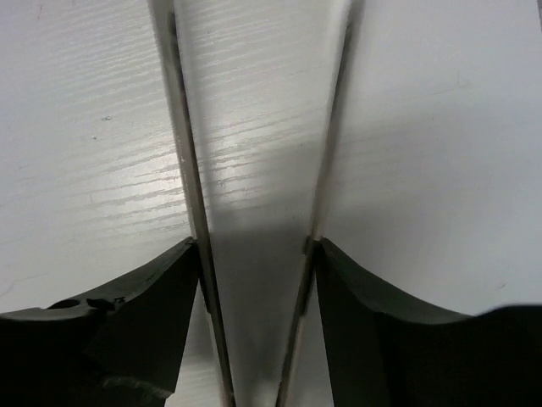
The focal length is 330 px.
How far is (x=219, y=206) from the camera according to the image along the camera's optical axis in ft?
0.494

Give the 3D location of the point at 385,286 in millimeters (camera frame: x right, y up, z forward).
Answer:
(32, -21, 91)

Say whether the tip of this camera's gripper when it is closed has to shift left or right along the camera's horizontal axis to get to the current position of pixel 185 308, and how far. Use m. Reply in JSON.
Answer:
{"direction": "left", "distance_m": 0.026}

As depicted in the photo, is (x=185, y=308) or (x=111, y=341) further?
(x=185, y=308)

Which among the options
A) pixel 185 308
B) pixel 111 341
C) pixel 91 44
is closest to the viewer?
pixel 111 341

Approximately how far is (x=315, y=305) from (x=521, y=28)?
151 millimetres

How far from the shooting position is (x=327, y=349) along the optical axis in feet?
0.395

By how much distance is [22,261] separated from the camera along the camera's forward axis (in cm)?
15.5

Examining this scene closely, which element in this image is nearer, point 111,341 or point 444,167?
point 111,341

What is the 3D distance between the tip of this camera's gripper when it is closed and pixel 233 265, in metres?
0.015

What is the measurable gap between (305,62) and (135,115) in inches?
3.10

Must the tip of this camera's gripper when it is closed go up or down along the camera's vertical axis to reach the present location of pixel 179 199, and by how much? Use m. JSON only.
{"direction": "up", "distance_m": 0.021}

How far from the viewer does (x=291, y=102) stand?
14.6 centimetres

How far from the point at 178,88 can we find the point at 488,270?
163 mm

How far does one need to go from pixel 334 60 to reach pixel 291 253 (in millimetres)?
87

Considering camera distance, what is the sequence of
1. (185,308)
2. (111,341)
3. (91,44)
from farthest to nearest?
(91,44)
(185,308)
(111,341)

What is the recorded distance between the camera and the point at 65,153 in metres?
0.149

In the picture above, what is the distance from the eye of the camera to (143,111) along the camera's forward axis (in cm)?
14.7

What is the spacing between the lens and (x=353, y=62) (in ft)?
0.471

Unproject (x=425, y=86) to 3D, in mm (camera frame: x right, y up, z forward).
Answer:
(68, 53, 144)

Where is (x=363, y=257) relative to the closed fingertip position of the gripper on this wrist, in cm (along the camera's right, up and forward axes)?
(4.9, -0.6, 0.3)

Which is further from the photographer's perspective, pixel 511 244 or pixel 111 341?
pixel 511 244

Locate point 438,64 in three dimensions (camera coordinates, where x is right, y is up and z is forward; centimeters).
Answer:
(7.3, 6.3, 14.3)

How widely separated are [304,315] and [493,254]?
92 mm

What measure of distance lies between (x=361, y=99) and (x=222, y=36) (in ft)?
0.218

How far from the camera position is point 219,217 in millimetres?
151

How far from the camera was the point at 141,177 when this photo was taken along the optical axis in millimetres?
150
